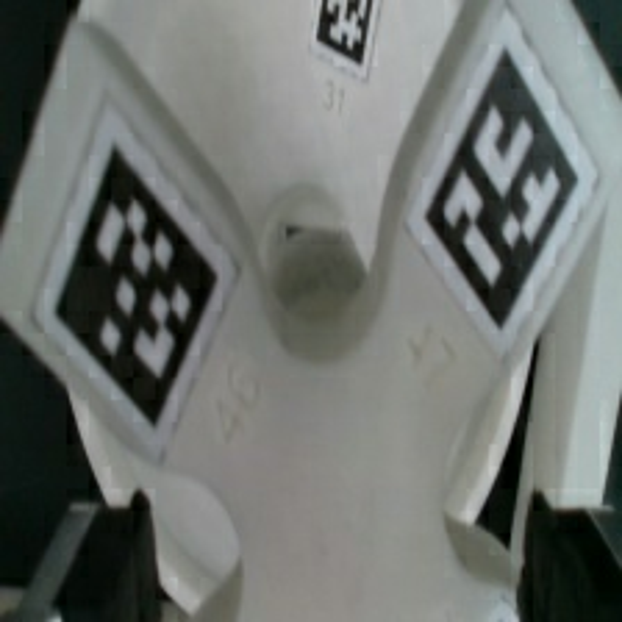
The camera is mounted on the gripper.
**Tell me the distance from the viewpoint to point 81,381. Roughly is fine.**
Maybe 80 mm.

**distance from camera to point 298,81? Roughly is fine.**
Point 298,81 sits about 185 mm away.

**What's the z-distance of point 526,48 from the camera? Roughly is fine.**
73 mm, roughly.

**So how far is point 506,578 from point 231,437? Roughly is fine.**
They're about 59 mm apart.

**Estimate the distance from the camera to point 445,131. Roughly is fine.**
That's 75 mm.

**Distance from point 526,48 to point 81,381? Roughly is fine.**
Just about 84 mm.

